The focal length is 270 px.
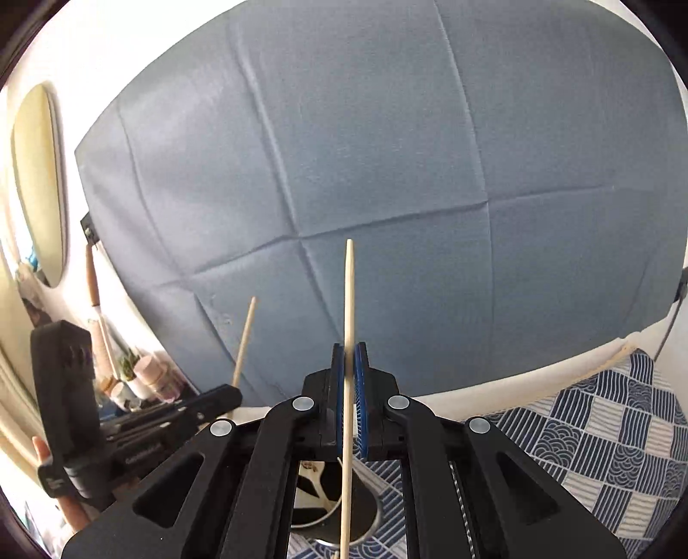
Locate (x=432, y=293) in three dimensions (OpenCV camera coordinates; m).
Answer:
(0.104, 0.009, 0.298)

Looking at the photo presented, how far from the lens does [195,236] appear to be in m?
0.295

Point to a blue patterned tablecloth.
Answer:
[610,430]

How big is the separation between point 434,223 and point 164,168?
12.98 inches

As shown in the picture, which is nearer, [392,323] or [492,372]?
[392,323]

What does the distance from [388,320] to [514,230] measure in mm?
187

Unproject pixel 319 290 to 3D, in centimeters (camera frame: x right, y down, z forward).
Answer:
(-2.8, 0.5, 31.1)

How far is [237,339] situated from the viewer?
38.0cm

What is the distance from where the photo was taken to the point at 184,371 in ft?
1.517

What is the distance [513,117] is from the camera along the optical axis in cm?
18.6

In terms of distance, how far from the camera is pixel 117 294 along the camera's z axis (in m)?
0.382

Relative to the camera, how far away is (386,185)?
0.244 m

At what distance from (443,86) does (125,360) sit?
730 mm

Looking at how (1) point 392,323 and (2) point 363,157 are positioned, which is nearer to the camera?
(2) point 363,157

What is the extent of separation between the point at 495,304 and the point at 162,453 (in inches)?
14.04

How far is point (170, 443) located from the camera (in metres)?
0.104

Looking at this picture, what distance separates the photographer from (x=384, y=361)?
364mm
